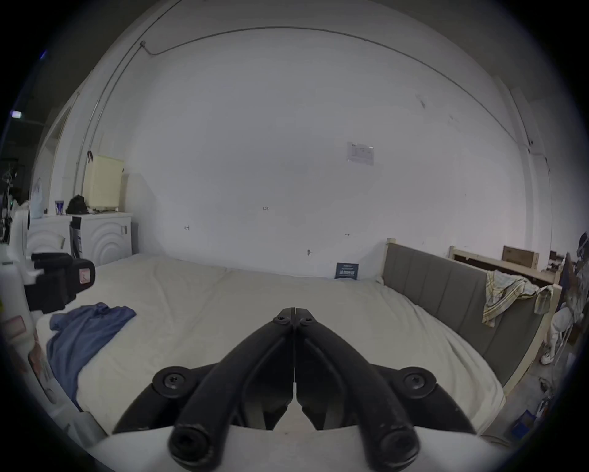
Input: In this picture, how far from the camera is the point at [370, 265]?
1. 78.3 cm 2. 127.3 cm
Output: 2.
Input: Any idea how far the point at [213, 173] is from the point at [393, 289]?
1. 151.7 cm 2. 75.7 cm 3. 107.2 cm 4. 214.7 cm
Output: 1.
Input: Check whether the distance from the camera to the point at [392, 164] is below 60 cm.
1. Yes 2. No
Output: 2.
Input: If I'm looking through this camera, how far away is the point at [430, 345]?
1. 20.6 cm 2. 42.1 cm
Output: 2.
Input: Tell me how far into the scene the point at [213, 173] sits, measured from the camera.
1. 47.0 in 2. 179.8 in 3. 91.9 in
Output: 1.
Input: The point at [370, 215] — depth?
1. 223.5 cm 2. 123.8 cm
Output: 2.
